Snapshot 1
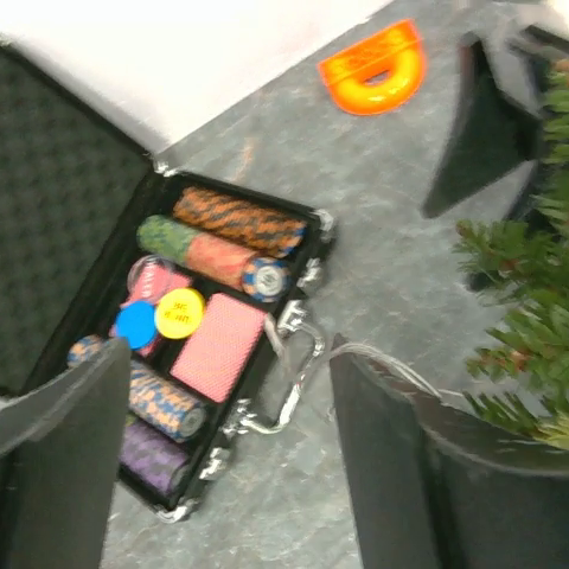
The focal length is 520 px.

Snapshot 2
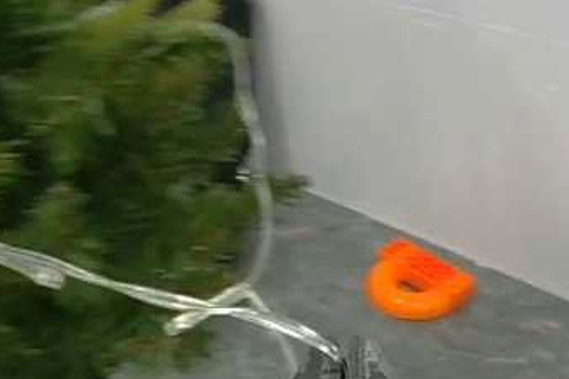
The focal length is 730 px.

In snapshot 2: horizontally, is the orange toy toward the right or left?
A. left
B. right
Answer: B. right
